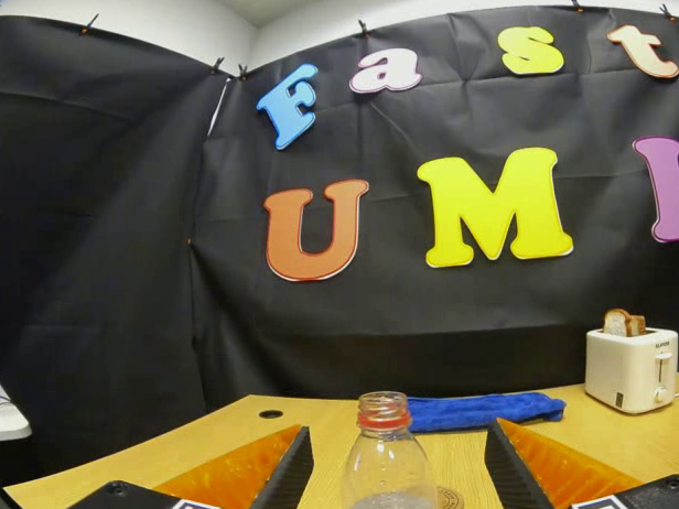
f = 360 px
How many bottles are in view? There is one bottle in view.
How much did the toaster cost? Can't tell from the photo.
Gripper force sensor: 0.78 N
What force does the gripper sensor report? The gripper force sensor reports 0.78 N.
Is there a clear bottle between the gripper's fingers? Yes, a clear bottle stands between the fingers.
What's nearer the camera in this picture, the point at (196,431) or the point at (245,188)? The point at (196,431)
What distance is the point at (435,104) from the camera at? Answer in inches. 33.2 inches
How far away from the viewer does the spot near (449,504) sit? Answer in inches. 10.6 inches
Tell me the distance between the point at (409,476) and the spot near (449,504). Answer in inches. 8.7 inches
